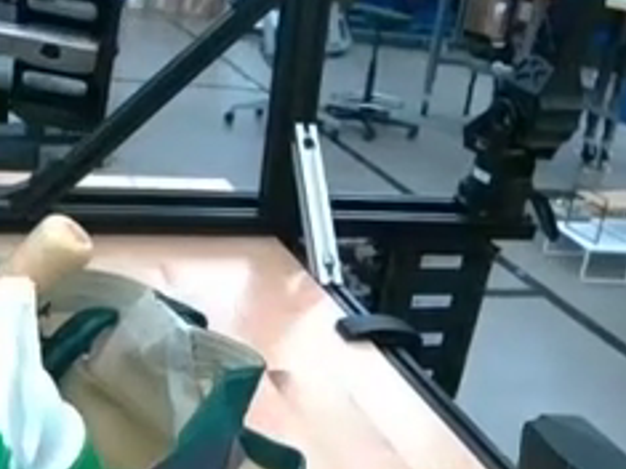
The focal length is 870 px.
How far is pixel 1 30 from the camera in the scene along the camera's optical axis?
10.80 inches

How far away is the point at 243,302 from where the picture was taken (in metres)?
0.654

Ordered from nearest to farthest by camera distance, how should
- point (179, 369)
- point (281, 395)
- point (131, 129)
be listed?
point (179, 369) < point (281, 395) < point (131, 129)

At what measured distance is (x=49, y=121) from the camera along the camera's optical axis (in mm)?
299

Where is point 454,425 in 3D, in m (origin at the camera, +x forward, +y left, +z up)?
(0.518, -0.085, -0.116)

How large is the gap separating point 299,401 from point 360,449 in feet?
0.195

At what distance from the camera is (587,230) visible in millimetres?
3848

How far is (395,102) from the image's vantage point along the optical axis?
573.4 centimetres

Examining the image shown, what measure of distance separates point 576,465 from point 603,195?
4.076m

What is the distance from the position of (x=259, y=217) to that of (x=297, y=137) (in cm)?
8.5

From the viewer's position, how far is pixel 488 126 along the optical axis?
0.896m

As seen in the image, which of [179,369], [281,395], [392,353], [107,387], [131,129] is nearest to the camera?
[179,369]

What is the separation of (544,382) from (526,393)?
0.127 meters

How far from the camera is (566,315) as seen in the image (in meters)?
3.228

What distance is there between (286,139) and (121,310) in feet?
1.620

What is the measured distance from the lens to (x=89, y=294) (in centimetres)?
30.9

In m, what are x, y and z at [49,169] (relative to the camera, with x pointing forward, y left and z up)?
(0.720, 0.221, 0.053)

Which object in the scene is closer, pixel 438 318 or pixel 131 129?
pixel 131 129

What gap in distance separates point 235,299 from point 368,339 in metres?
0.109

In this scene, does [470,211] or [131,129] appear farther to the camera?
[470,211]

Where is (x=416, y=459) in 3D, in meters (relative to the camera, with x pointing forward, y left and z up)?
(0.475, -0.058, -0.126)

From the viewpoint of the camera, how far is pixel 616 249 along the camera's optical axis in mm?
3704
